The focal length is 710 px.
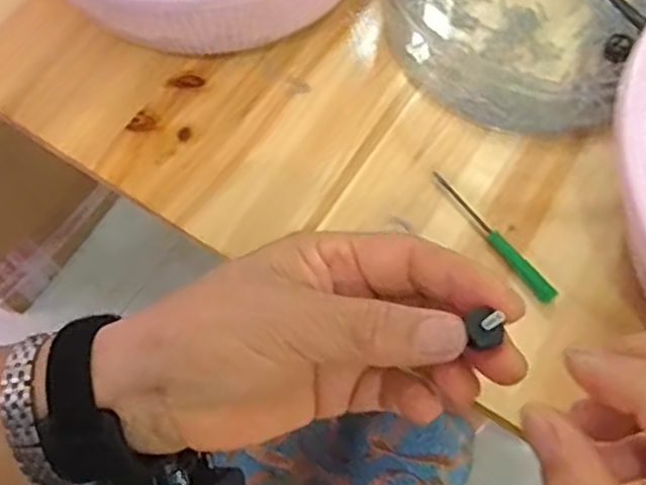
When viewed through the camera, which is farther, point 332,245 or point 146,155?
point 146,155

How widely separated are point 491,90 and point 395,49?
0.070m

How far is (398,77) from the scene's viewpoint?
0.461 meters

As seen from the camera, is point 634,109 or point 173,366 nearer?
point 173,366

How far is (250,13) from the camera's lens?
400 millimetres

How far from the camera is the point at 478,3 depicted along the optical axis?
479 mm

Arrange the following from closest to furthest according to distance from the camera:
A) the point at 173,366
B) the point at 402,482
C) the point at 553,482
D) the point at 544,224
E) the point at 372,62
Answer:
the point at 553,482 < the point at 173,366 < the point at 544,224 < the point at 372,62 < the point at 402,482

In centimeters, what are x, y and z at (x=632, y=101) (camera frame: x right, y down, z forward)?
(14.2, -6.5, 32.8)

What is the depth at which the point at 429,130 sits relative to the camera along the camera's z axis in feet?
1.458

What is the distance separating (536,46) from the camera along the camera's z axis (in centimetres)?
46.0

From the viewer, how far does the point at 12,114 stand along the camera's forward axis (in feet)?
1.509

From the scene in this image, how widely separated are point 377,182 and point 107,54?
20.8 cm

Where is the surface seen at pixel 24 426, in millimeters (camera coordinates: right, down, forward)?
(-113, 70, 269)

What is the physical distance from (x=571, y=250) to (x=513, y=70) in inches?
4.87

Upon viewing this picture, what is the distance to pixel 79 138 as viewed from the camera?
451 millimetres

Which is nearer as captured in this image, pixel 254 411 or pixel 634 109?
pixel 254 411

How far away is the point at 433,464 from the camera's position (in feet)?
2.140

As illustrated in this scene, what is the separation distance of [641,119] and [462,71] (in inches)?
5.95

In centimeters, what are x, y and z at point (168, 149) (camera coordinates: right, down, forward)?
(-9.7, -5.8, 44.4)

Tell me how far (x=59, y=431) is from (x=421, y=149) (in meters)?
0.267

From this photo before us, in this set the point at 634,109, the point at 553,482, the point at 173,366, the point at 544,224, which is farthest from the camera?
the point at 544,224

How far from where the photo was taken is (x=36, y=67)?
1.556ft

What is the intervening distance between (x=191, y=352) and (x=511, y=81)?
29.5 centimetres
